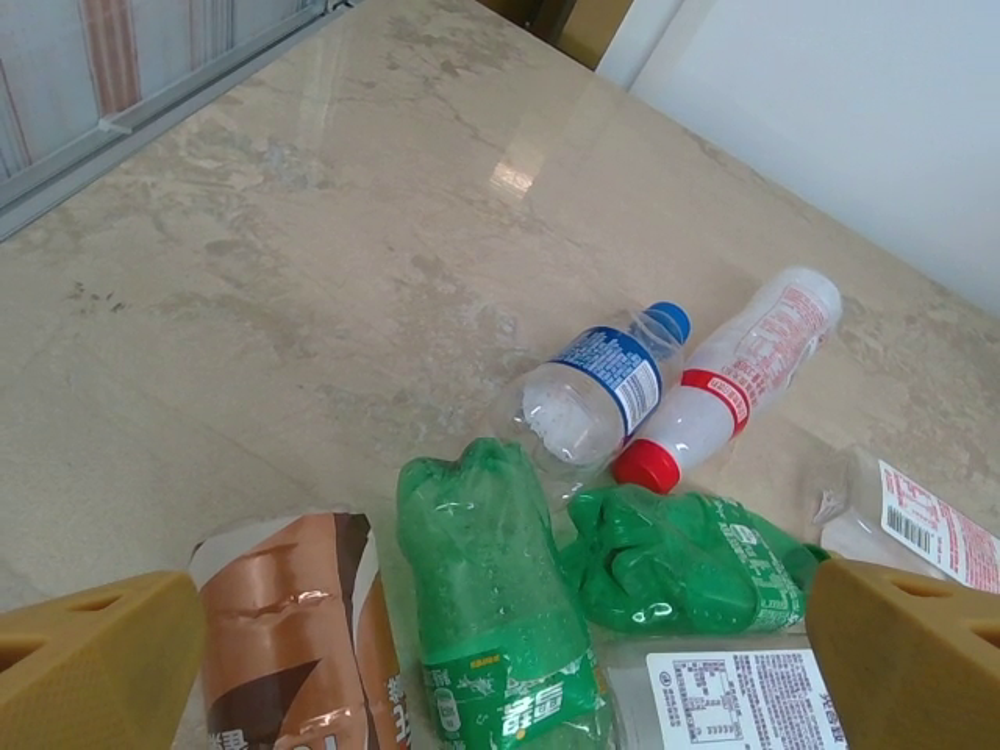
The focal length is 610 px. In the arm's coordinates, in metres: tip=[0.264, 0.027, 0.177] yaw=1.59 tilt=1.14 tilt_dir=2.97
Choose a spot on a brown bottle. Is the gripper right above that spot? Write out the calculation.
Brown bottle: pixel (289, 625)
Spot straight below the gripper: (354, 697)
Error right in the picture ≈ -0.022 m
Error up in the picture ≈ 0.016 m
Picture right, in the arm's axes = (cos(yaw), sin(yaw)) = (cos(1.59), sin(1.59)) = (-0.019, 1.000)
Picture up, in the arm's axes = (-sin(yaw), cos(yaw)) = (-1.000, -0.019)
Move = error right × picture right + error up × picture up = -0.022 × (-0.019, 1.000) + 0.016 × (-1.000, -0.019) = (-0.016, -0.022) m
Target = tip + move = (0.264, 0.027) + (-0.016, -0.022) = (0.248, 0.005) m
Distance to move = √((-0.016)² + (-0.022)²) = 0.027 m
Lined up (within 0.02 m)? 0.027 ≥ 0.02, so no
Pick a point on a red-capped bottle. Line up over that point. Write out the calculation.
Red-capped bottle: pixel (735, 375)
Spot straight below the gripper: (354, 697)
Error right in the picture ≈ 0.183 m
Error up in the picture ≈ 0.168 m
Picture right, in the arm's axes = (cos(yaw), sin(yaw)) = (cos(1.59), sin(1.59)) = (-0.019, 1.000)
Picture up, in the arm's axes = (-sin(yaw), cos(yaw)) = (-1.000, -0.019)
Move = error right × picture right + error up × picture up = 0.183 × (-0.019, 1.000) + 0.168 × (-1.000, -0.019) = (-0.171, 0.180) m
Target = tip + move = (0.264, 0.027) + (-0.171, 0.180) = (0.093, 0.207) m
Distance to move = √((-0.171)² + 0.180²) = 0.248 m
Lined up before moving (within 0.02 m)? 0.248 ≥ 0.02, so no
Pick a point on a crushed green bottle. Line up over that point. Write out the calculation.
Crushed green bottle: pixel (688, 563)
Spot straight below the gripper: (354, 697)
Error right in the picture ≈ 0.131 m
Error up in the picture ≈ 0.058 m
Picture right, in the arm's axes = (cos(yaw), sin(yaw)) = (cos(1.59), sin(1.59)) = (-0.019, 1.000)
Picture up, in the arm's axes = (-sin(yaw), cos(yaw)) = (-1.000, -0.019)
Move = error right × picture right + error up × picture up = 0.131 × (-0.019, 1.000) + 0.058 × (-1.000, -0.019) = (-0.060, 0.130) m
Target = tip + move = (0.264, 0.027) + (-0.060, 0.130) = (0.204, 0.157) m
Distance to move = √((-0.060)² + 0.130²) = 0.143 m
Lined up before moving (within 0.02 m)? 0.143 ≥ 0.02, so no
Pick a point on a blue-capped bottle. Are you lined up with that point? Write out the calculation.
Blue-capped bottle: pixel (594, 391)
Spot straight below the gripper: (354, 697)
Error right in the picture ≈ 0.087 m
Error up in the picture ≈ 0.126 m
Picture right, in the arm's axes = (cos(yaw), sin(yaw)) = (cos(1.59), sin(1.59)) = (-0.019, 1.000)
Picture up, in the arm's axes = (-sin(yaw), cos(yaw)) = (-1.000, -0.019)
Move = error right × picture right + error up × picture up = 0.087 × (-0.019, 1.000) + 0.126 × (-1.000, -0.019) = (-0.128, 0.085) m
Target = tip + move = (0.264, 0.027) + (-0.128, 0.085) = (0.136, 0.112) m
Distance to move = √((-0.128)² + 0.085²) = 0.154 m
Lined up (within 0.02 m)? 0.154 ≥ 0.02, so no
